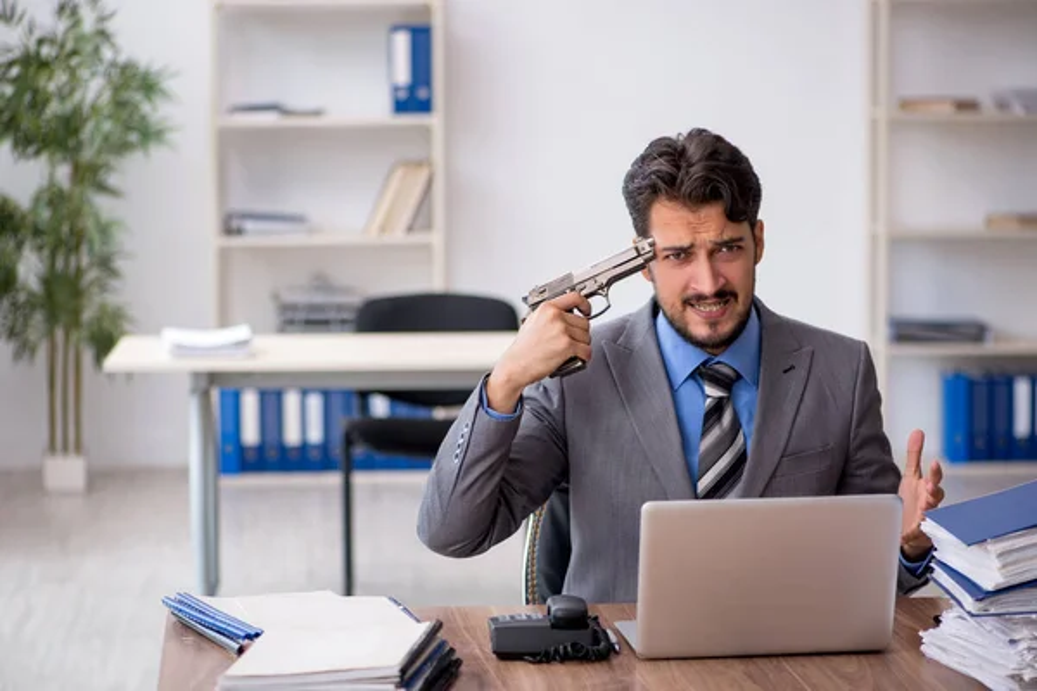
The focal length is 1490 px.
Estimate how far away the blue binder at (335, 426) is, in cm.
557.8
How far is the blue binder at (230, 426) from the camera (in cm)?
555.1
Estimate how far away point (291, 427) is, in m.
5.59
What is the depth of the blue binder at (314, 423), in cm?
559.4
